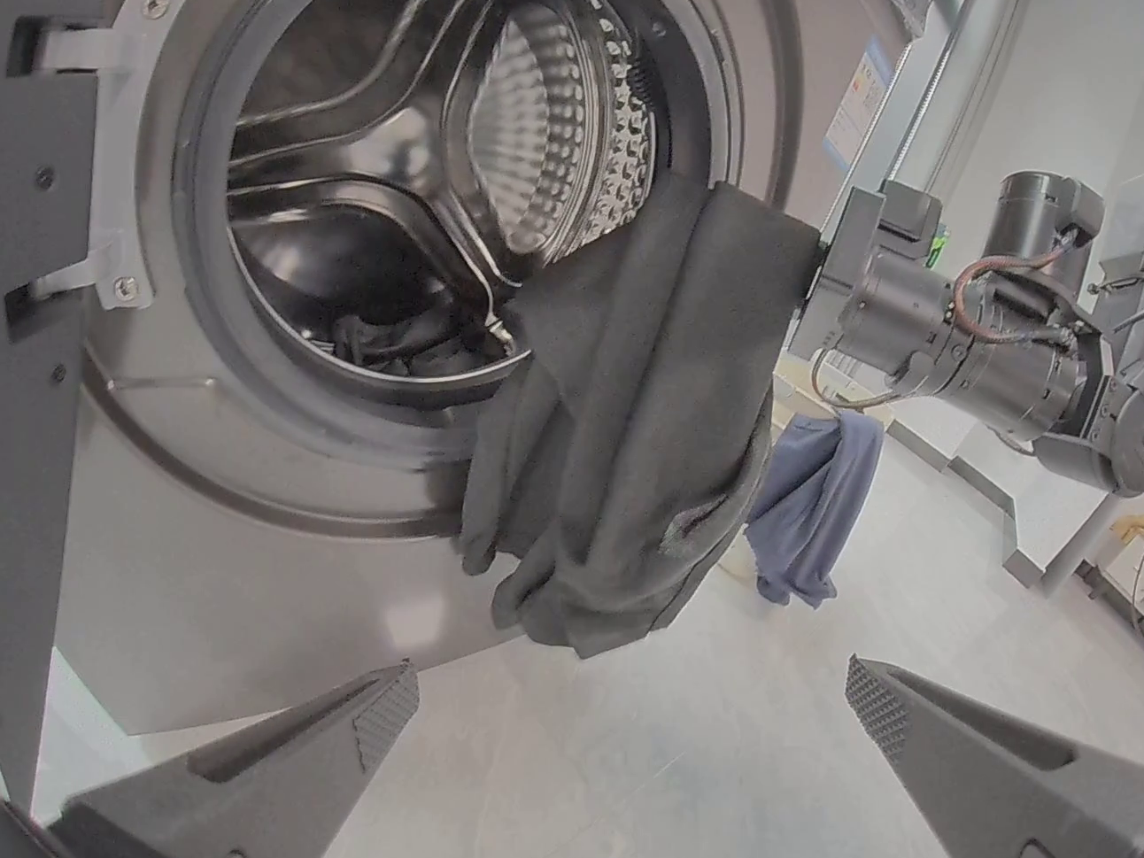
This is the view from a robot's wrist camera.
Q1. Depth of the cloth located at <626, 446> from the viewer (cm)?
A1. 22.8 cm

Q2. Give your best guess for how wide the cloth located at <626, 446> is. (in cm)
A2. 15.8 cm

